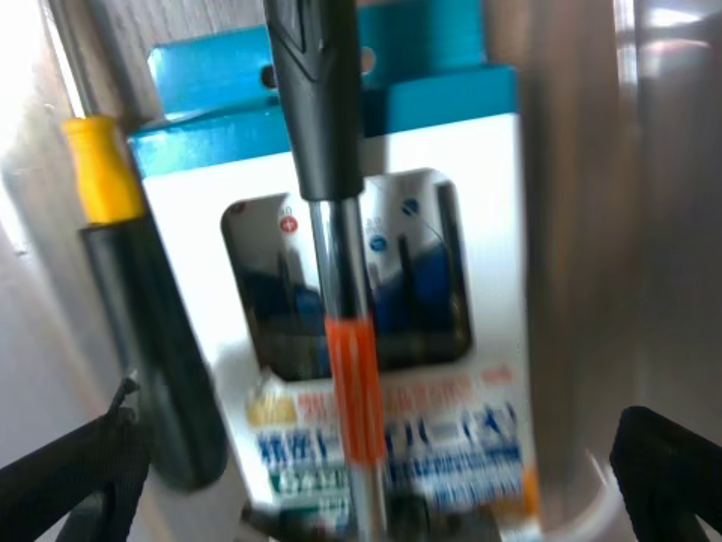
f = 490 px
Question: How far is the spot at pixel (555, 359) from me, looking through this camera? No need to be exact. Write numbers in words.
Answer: Fifteen centimetres.

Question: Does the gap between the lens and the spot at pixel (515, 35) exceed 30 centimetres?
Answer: No.

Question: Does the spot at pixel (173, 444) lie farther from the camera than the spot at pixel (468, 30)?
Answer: Yes.

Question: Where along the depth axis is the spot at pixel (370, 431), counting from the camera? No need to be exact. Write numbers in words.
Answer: Ten centimetres.

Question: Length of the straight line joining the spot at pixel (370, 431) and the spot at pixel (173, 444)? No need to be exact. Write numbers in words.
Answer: Six centimetres.

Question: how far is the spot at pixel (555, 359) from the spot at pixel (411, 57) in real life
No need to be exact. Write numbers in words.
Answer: Ten centimetres.

